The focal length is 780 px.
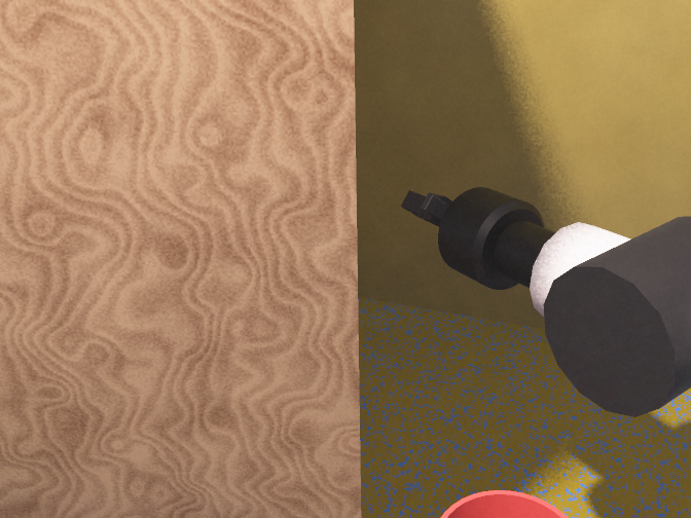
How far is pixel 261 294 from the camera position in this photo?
0.364m

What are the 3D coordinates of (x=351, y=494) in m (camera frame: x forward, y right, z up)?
(0.435, 0.003, -0.131)

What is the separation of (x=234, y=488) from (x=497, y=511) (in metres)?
0.149

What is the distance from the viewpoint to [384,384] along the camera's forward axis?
2.293ft

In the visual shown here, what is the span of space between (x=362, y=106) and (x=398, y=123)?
36 mm

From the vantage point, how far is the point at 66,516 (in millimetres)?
436

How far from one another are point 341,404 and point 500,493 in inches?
4.52

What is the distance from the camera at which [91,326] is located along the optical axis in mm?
370

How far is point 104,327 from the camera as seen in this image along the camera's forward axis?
14.61 inches

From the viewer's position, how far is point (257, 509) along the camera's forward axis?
438 millimetres

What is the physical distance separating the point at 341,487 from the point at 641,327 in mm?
181

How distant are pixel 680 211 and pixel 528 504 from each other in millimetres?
338

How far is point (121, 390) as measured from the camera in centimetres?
39.1

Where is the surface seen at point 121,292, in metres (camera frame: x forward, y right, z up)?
(0.361, -0.102, -0.015)

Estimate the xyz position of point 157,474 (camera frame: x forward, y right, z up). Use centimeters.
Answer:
(42.2, -10.0, -11.5)

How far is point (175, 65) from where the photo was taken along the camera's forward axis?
308mm

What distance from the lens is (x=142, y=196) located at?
1.104 feet

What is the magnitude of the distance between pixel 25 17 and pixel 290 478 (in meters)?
0.262
